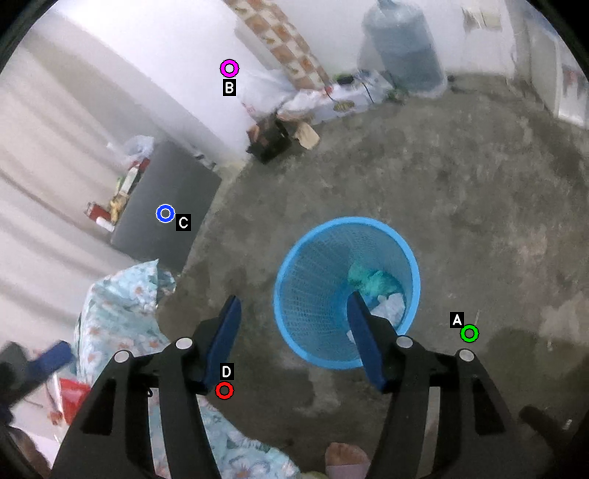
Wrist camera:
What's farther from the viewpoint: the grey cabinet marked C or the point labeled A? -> The grey cabinet marked C lies farther out.
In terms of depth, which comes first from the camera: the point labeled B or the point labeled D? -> The point labeled D is nearer.
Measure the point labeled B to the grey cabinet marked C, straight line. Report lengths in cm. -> The distance is about 81.3cm.
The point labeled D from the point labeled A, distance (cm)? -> My estimate is 73.7cm.
